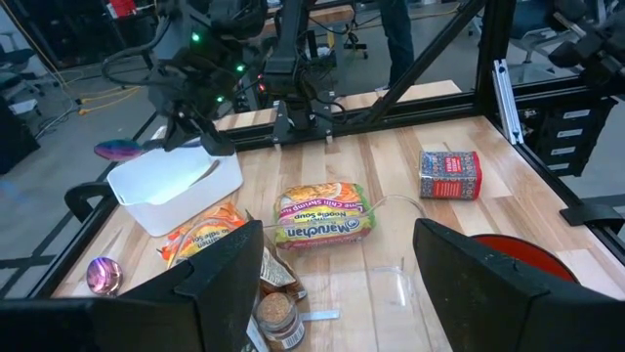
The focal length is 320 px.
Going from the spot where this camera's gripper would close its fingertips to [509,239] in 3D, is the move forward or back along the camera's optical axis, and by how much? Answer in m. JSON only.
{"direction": "forward", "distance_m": 0.205}

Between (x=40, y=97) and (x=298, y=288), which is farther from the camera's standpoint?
(x=40, y=97)

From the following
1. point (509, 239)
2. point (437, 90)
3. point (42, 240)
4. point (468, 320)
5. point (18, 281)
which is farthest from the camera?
point (42, 240)

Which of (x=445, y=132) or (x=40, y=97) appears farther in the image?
(x=40, y=97)

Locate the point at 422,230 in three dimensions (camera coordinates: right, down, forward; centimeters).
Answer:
(3.4, 1.6, 10.0)

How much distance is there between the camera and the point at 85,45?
4310 mm

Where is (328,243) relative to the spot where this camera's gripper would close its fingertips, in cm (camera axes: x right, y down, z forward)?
(0.8, 6.5, 30.2)

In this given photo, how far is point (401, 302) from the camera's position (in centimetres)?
35.1

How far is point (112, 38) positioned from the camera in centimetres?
429.9

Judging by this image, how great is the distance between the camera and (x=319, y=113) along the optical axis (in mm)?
657

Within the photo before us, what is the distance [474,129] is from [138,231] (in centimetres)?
62.5

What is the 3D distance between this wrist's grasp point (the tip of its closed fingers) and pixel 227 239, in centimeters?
4.1

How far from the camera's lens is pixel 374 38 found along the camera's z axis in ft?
12.215

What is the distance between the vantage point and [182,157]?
1.997ft

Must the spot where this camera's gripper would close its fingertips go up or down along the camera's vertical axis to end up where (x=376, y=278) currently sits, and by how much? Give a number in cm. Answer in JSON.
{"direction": "down", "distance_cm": 10.1}

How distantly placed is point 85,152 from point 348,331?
336.2 cm

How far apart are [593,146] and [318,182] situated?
0.584 m

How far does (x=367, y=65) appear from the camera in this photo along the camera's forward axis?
3.129 m

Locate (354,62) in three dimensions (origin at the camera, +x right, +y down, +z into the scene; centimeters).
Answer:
(41.8, -120.7, 326.2)

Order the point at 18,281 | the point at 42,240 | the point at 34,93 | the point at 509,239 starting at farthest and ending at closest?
the point at 34,93 > the point at 42,240 > the point at 18,281 > the point at 509,239

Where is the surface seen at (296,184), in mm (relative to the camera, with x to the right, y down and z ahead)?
(-32, 9, 554)

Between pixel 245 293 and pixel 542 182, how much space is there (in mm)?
513

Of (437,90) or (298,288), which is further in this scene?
(437,90)

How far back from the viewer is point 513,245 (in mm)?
313

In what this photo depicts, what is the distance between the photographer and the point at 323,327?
1.133ft

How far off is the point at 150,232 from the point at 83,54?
5.198 metres

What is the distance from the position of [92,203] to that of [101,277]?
0.248m
